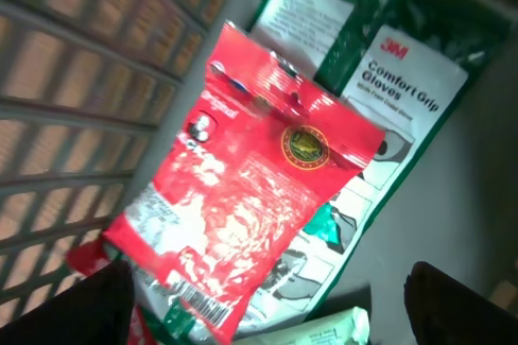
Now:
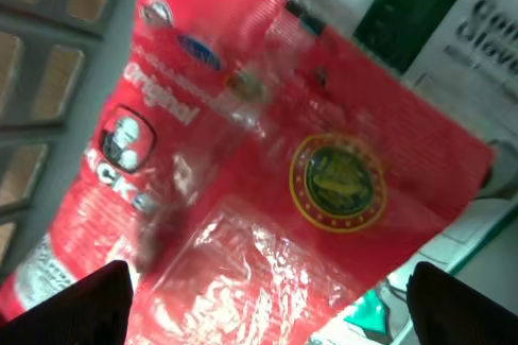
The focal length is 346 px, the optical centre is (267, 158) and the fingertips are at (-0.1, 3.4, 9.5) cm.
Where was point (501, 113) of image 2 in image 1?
[389, 115]
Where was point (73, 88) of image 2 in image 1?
[167, 107]
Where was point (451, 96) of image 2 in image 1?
[363, 107]
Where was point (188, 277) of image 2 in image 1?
[230, 195]
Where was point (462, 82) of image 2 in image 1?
[367, 100]
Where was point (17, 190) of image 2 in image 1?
[131, 164]
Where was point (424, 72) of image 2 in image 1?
[348, 95]
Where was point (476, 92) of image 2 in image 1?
[374, 105]
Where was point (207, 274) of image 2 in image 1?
[240, 193]
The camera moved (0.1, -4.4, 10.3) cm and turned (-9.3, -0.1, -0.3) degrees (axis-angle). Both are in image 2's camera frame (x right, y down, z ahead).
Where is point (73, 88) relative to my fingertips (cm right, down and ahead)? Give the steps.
Match in image 1: (167, 107)
Lens distortion: small
Corrected for the turn = (167, 107) rotated by (9.3, 0.1, 0.3) degrees = (164, 47)
Parallax in x = 164 − 73 = 91 px
Pixels from centre = 164 − 267 = -103 px
Depth = (focal length × move right − pixels from centre × move ahead) / parallax = (346 × 0.1 − (-103) × 10.3) / 91 = (34.6 − (-1060.9)) / 91 = 1095.5 / 91 = 12.0 cm
Right of the camera = (x − centre x) × depth / focal length = (73 − 267) × 12.0 / 346 = -6.7 cm
Down from the camera = (y − centre y) × depth / focal length = (88 − 158) × 12.0 / 346 = -2.4 cm
From the fingertips = (right, down, depth) − fingertips = (-6.7, -2.4, 12.0) − (-0.1, 3.4, 9.5) = (-6.6, -5.8, 2.5) cm
Between the fingers? no
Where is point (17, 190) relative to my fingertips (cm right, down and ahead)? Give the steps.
Match in image 1: (131, 164)
Lens distortion: small
Corrected for the turn = (131, 164) rotated by (9.3, 0.1, 0.3) degrees = (130, 107)
Parallax in x = 130 − 17 = 113 px
Pixels from centre = 130 − 267 = -137 px
Depth = (focal length × move right − pixels from centre × move ahead) / parallax = (346 × 0.1 − (-137) × 10.3) / 113 = (34.6 − (-1411.1)) / 113 = 1445.7 / 113 = 12.8 cm
Right of the camera = (x − centre x) × depth / focal length = (17 − 267) × 12.8 / 346 = -9.2 cm
Down from the camera = (y − centre y) × depth / focal length = (190 − 158) × 12.8 / 346 = 1.2 cm
From the fingertips = (right, down, depth) − fingertips = (-9.2, 1.2, 12.8) − (-0.1, 3.4, 9.5) = (-9.1, -2.2, 3.3) cm
Between the fingers? no
